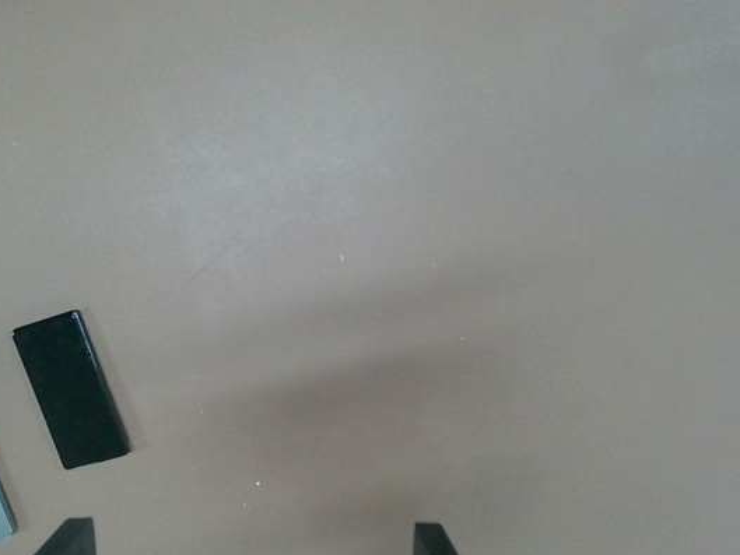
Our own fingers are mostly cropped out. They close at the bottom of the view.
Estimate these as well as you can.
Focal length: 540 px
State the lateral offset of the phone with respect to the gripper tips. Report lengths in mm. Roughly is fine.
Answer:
215 mm left
